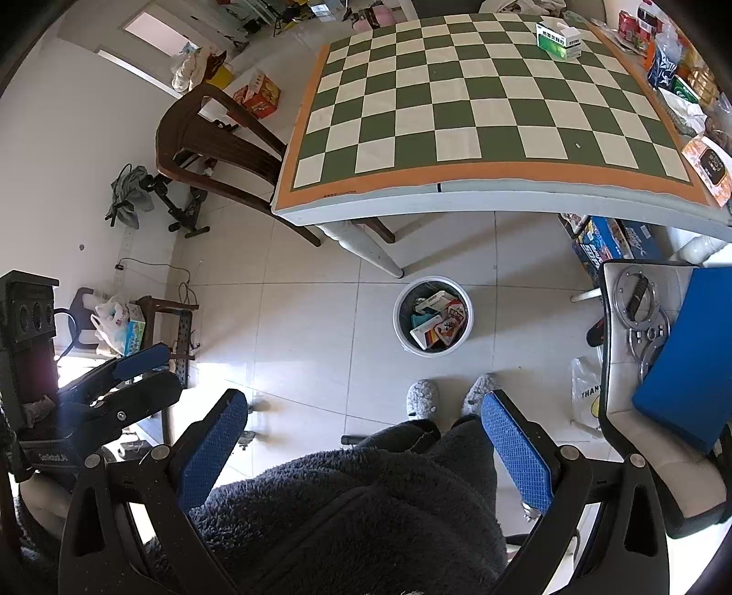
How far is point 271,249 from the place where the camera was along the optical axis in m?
1.510

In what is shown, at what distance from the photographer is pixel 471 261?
1.053 meters

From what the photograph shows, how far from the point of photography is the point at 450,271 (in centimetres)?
108.6

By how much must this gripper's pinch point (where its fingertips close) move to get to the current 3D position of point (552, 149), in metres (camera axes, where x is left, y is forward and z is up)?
(-0.299, 0.190, 0.294)

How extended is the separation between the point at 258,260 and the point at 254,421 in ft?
3.026

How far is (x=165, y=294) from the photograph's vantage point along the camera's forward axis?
74.37 inches

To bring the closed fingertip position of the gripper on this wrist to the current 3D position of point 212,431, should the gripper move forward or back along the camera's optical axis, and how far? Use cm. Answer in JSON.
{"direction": "back", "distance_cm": 4.5}

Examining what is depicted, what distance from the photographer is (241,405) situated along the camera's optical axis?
0.355 feet

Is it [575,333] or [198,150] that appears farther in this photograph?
[575,333]

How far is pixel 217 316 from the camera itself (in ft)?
5.431

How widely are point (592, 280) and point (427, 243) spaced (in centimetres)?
71.1

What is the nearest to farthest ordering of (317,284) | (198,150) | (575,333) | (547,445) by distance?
(547,445) → (198,150) → (575,333) → (317,284)

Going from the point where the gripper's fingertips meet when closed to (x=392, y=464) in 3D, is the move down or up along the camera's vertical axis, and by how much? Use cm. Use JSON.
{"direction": "down", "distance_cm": 13.5}

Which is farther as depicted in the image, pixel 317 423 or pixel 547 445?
pixel 317 423

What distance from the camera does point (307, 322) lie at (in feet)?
4.388

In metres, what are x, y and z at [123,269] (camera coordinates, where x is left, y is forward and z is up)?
(1.757, 1.481, 0.307)

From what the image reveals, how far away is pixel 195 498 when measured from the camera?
0.209 ft

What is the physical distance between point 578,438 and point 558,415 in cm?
14.4

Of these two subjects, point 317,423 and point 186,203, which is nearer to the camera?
point 317,423

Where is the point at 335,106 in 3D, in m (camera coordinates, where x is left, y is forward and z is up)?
(0.067, 0.518, 0.469)

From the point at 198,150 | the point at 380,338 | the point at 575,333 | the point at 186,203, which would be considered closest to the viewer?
the point at 198,150

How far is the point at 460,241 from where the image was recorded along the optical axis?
1.081 m

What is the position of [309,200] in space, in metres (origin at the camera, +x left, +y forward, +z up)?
(0.103, 0.496, 0.209)

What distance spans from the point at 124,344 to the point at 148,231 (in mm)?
959

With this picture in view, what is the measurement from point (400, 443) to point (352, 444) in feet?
1.731

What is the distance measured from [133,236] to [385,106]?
2.066 m

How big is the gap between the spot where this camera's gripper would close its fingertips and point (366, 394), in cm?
108.5
